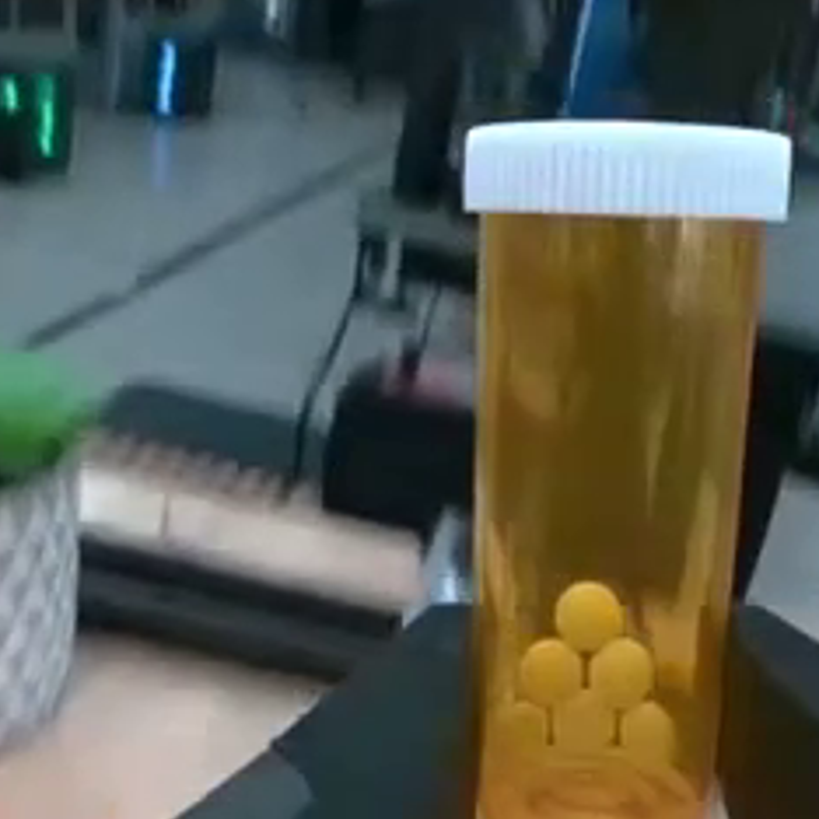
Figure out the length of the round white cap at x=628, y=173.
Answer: ~2.5 cm.
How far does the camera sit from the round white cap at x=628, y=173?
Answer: ~8.3 cm.
